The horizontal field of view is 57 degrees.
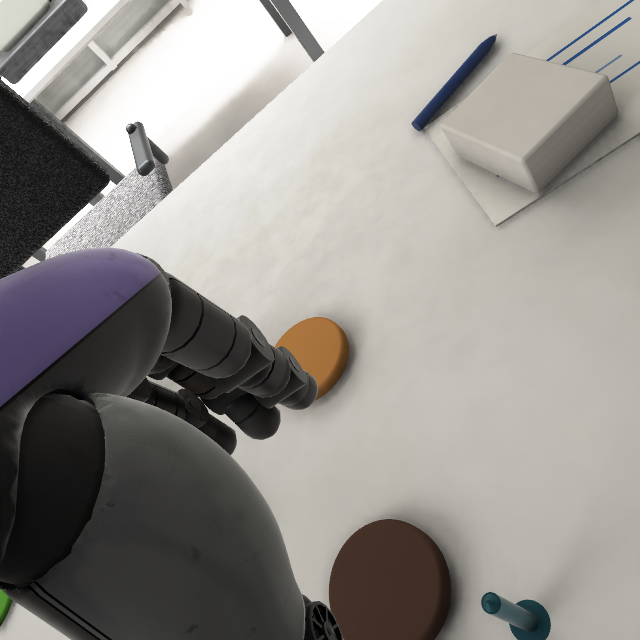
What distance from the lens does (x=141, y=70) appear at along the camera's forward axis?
13.327ft

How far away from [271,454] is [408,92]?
51.2cm

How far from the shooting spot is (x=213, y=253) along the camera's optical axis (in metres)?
0.870

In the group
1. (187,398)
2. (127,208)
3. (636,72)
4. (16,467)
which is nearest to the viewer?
(16,467)

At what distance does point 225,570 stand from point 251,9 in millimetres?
3830

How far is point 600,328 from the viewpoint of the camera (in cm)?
47.6

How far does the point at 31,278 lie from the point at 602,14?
2.347ft

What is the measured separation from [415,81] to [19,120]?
822 mm

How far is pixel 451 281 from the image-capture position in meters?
0.588

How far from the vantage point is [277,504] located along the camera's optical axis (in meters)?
0.570

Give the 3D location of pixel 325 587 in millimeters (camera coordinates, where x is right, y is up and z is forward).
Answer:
(5, -224, 497)

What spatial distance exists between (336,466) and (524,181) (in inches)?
12.92

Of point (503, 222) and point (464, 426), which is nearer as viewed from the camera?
point (464, 426)

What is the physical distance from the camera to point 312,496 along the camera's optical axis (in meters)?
0.552

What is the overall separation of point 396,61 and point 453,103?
0.563ft

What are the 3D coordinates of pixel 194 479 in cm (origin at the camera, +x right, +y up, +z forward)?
(-2.7, -3.5, 12.9)

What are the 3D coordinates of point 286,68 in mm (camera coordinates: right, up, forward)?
(-158, 1183, 2787)

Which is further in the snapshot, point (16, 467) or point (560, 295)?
point (560, 295)

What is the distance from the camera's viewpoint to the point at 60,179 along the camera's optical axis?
50.19 inches

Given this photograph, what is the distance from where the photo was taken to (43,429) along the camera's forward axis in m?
0.117

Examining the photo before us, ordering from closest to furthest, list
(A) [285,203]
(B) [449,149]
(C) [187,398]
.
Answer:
(C) [187,398], (B) [449,149], (A) [285,203]

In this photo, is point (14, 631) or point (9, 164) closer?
point (14, 631)

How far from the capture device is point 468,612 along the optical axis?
1.392 ft
